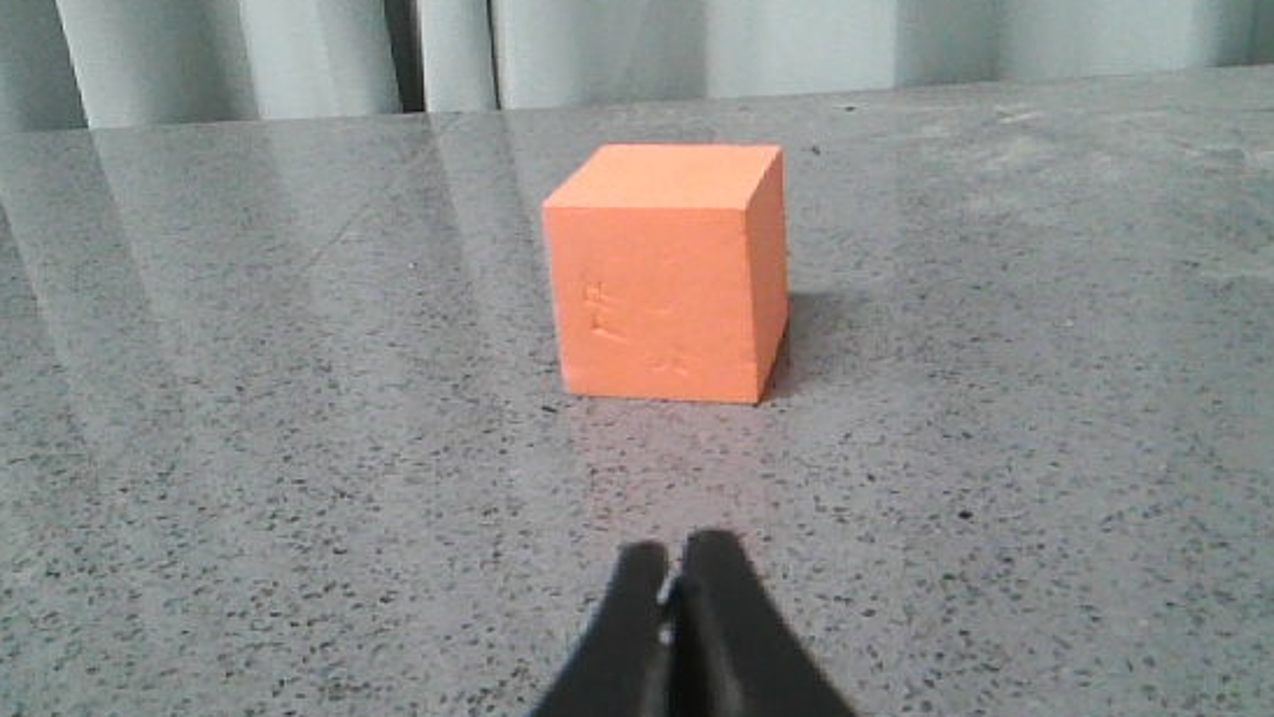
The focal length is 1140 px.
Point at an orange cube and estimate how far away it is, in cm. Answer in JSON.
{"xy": [664, 231], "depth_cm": 31.7}
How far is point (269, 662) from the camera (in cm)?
24.8
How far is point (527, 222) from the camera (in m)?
0.493
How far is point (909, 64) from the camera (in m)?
0.641
